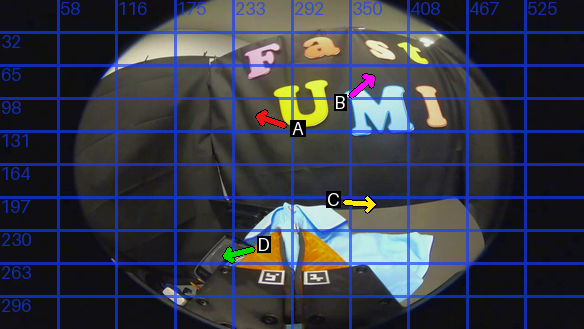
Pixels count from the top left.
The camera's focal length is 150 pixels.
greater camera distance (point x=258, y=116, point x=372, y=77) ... point x=258, y=116
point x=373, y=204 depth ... 819 mm
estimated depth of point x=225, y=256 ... 458 mm
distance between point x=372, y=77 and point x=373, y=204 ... 879 mm
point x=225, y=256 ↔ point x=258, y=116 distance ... 883 mm
